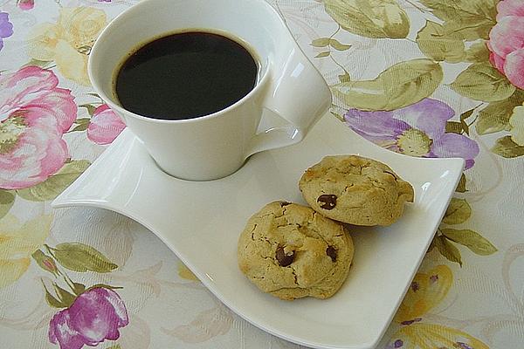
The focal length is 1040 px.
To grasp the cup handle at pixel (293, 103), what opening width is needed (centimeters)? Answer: It's about 3.0 centimeters across.
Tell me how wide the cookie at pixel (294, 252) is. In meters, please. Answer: Looks like 0.056 meters.
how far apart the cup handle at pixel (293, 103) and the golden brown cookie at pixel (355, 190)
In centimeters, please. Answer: About 5.4 centimeters.
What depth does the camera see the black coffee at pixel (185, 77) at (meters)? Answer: Maybe 0.560 meters.
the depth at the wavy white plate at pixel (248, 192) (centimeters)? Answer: Approximately 56.5 centimeters.
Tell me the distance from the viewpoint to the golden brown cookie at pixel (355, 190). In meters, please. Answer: Estimated at 0.527 meters.
